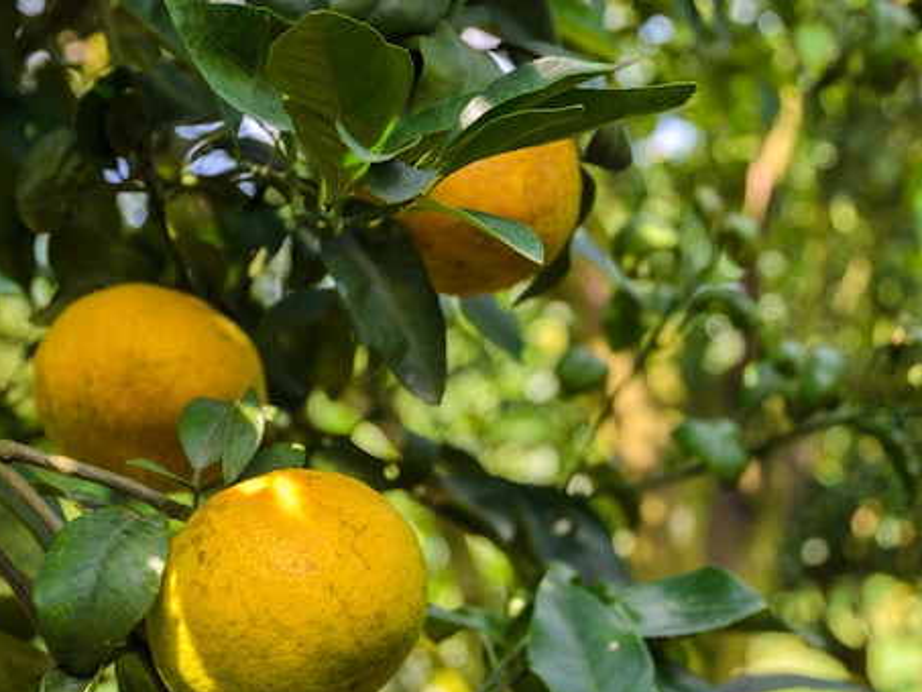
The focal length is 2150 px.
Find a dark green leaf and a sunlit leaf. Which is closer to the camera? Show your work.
Dark green leaf: at (562, 119), depth ≈ 50.5 cm
Sunlit leaf: at (595, 676), depth ≈ 62.9 cm
Compare the depths: 50.5 < 62.9
Closer to the camera: dark green leaf
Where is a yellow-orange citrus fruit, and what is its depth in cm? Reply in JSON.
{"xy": [287, 603], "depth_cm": 52.4}
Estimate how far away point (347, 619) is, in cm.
52.7
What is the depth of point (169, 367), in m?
0.625
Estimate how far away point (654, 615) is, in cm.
66.9
